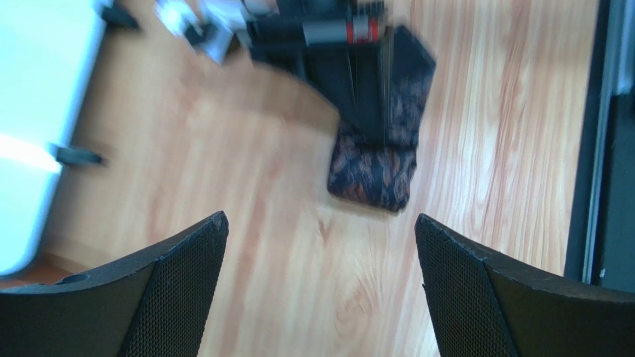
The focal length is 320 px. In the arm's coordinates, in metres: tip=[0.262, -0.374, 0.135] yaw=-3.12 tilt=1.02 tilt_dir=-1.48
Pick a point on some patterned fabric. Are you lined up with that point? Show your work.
Patterned fabric: pixel (371, 172)
Spot straight below the gripper: (336, 225)
Error right in the picture ≈ 0.029 m
Error up in the picture ≈ 0.041 m
Picture right, in the arm's axes = (cos(yaw), sin(yaw)) = (cos(-3.12), sin(-3.12)) = (-1.000, -0.022)
Picture up, in the arm's axes = (-sin(yaw), cos(yaw)) = (0.022, -1.000)
Move = error right · picture right + error up · picture up = 0.029 · (-1.000, -0.022) + 0.041 · (0.022, -1.000) = (-0.028, -0.042) m
Goal = tip + move = (0.262, -0.374) + (-0.028, -0.042) = (0.234, -0.416) m
Distance to move = √((-0.028)² + (-0.042)²) = 0.050 m
Lined up (within 0.02 m)? 0.050 ≥ 0.02, so no
